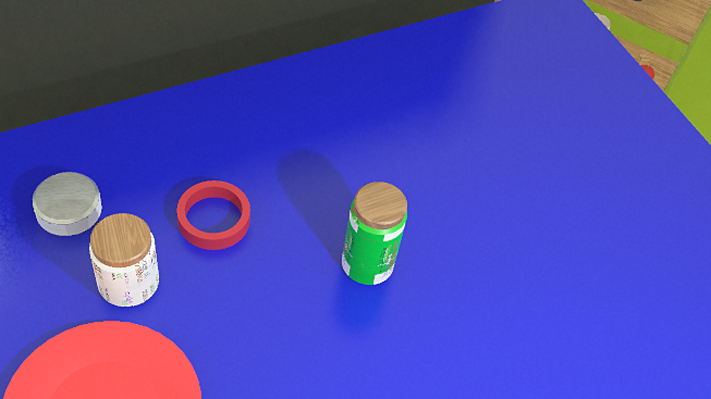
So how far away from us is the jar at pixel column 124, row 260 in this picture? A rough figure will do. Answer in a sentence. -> The depth of the jar at pixel column 124, row 260 is 104 cm.
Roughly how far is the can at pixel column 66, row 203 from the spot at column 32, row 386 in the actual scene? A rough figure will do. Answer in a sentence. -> The spot at column 32, row 386 lies at a distance from the can at pixel column 66, row 203 of about 25 cm.
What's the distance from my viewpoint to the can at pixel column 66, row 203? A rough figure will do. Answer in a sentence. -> The distance between the lens and the can at pixel column 66, row 203 is 116 cm.
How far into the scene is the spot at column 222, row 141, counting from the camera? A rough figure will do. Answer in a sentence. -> In camera coordinates, the spot at column 222, row 141 has a depth of 129 cm.
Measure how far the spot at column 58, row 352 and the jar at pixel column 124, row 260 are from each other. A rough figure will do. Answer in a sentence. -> The estimated distance from the jar at pixel column 124, row 260 to the spot at column 58, row 352 is 14 cm.
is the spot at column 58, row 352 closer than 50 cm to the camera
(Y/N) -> N
